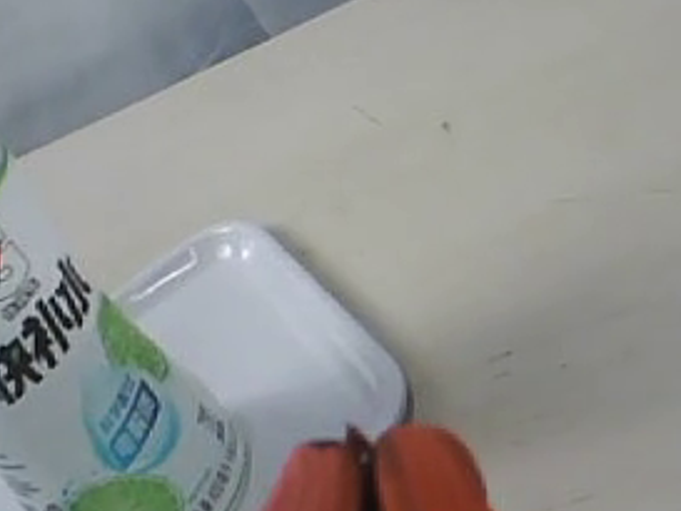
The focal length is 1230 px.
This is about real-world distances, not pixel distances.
measured distance the spot at pixel (123, 454) to the spot at pixel (310, 155):
23.2 cm
distance from camera to the spot at pixel (1, 397):
35.7 cm
camera-to-spot at pixel (574, 83) distance:
51.3 cm
depth order the spot at pixel (310, 155) vs the spot at pixel (123, 454) - farther:
the spot at pixel (310, 155)
